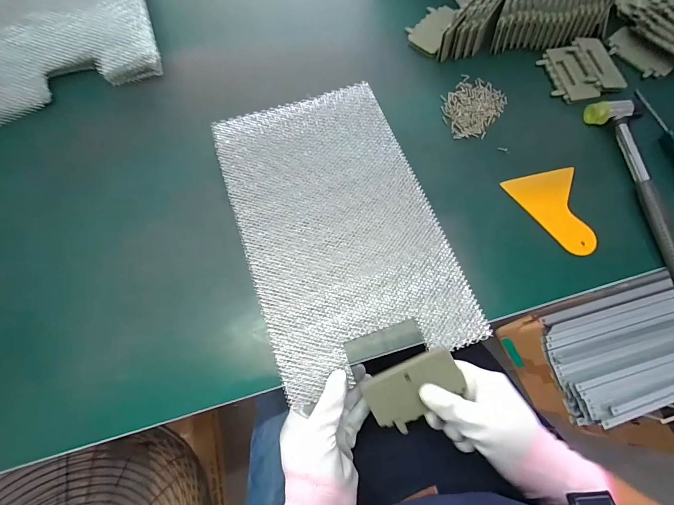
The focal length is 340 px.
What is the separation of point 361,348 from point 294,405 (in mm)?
79

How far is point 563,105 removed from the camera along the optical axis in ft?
1.364

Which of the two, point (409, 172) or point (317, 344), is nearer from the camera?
point (317, 344)

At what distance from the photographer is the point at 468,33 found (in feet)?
1.350

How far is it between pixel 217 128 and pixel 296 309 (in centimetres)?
23.8

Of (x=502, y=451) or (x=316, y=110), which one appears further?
(x=316, y=110)

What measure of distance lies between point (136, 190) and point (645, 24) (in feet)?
2.329

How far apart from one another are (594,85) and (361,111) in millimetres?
290

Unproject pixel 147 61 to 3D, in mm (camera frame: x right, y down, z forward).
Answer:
(-226, -228, 410)

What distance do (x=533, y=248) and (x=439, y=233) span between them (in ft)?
0.453

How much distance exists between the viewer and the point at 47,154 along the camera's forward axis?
449 millimetres

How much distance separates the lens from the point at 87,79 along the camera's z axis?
467 mm

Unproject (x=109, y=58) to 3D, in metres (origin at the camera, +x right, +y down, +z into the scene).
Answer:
(-0.270, -0.232, 0.410)

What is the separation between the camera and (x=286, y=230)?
0.365 m

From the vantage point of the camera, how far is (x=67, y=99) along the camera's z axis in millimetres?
455

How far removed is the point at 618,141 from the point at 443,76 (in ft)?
0.725

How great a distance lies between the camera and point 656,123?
1.269ft

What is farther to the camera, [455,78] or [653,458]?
[653,458]

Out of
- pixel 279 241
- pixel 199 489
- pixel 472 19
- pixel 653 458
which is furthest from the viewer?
pixel 653 458

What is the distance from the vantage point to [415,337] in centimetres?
32.4

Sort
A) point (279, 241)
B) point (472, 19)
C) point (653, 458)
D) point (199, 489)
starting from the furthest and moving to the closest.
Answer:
point (653, 458) → point (199, 489) → point (472, 19) → point (279, 241)

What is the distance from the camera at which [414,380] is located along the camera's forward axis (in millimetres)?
297

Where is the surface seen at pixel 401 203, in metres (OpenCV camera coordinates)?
(0.072, -0.053, 0.371)
